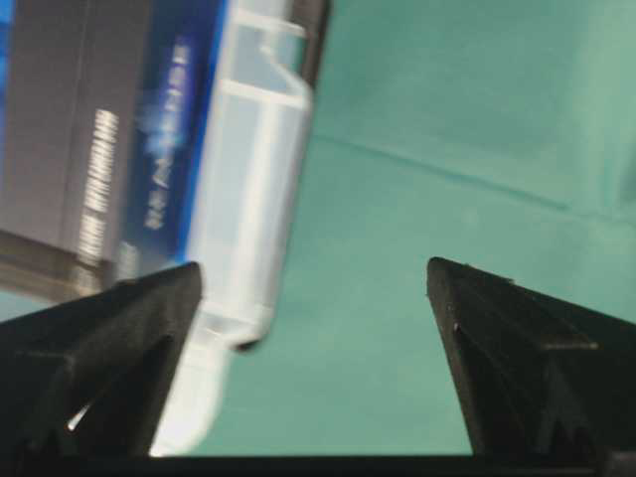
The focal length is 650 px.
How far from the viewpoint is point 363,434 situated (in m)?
0.405

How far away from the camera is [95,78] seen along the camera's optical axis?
238mm

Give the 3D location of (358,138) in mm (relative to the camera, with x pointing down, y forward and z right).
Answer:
(-61, 361, 25)

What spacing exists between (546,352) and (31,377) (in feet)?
0.235

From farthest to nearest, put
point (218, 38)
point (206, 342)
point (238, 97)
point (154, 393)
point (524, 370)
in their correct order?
point (218, 38) > point (206, 342) > point (238, 97) > point (154, 393) > point (524, 370)

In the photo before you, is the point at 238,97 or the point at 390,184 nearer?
the point at 238,97

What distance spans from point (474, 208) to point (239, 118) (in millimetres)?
201

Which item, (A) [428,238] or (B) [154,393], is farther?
(A) [428,238]

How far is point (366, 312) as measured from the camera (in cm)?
38.5

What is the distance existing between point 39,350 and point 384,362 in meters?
0.314

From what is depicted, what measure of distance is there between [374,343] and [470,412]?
261 millimetres

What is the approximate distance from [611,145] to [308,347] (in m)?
0.205

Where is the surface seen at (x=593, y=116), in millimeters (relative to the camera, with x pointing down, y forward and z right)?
(-69, 342, 148)

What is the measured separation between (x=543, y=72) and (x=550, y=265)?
0.106 m

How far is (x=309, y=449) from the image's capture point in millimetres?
412

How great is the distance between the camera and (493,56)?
0.341 meters

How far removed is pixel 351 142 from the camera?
0.362 meters

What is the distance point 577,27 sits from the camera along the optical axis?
1.088ft

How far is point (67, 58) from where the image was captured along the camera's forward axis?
0.781ft

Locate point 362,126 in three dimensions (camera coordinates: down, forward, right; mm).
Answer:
(-67, 359, 27)

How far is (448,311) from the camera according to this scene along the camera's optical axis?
0.471 ft

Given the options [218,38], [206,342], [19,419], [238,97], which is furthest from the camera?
[218,38]

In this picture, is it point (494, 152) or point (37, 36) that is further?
point (494, 152)
